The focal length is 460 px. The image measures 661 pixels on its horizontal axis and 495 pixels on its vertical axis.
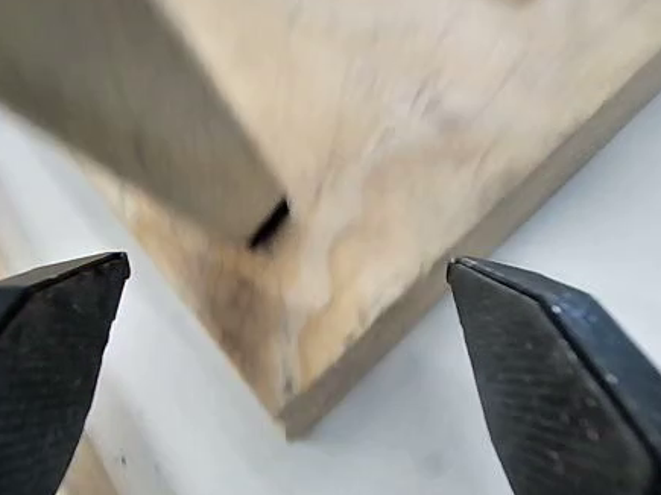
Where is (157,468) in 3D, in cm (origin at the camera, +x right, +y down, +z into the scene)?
(-4.1, 5.3, 10.7)

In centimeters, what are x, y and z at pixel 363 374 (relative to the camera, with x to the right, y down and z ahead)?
(0.8, 3.0, 10.9)

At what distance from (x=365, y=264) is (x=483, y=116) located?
49 mm

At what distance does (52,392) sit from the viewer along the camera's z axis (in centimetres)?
6.7

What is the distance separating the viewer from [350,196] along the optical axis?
112 millimetres

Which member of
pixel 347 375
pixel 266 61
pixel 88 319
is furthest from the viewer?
pixel 266 61

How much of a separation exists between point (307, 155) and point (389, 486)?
8.0cm

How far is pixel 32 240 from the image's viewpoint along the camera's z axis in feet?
0.492

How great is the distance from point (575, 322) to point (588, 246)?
0.199ft

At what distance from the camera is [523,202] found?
0.115m

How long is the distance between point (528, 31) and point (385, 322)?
8.9 centimetres

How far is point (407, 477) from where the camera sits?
10.0 cm

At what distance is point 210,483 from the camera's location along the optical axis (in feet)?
0.343

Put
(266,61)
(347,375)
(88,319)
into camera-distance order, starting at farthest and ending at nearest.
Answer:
(266,61) > (347,375) > (88,319)

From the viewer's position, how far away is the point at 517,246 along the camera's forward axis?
0.394 ft

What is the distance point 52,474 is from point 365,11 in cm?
14.2

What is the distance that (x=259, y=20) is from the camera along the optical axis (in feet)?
0.498

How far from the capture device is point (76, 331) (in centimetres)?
7.5

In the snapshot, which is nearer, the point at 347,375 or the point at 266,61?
the point at 347,375

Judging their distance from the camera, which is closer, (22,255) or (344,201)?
(344,201)

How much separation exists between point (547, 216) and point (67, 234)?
0.147m

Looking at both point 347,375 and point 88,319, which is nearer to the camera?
point 88,319

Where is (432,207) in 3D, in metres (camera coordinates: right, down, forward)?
(0.023, -0.009, 0.107)
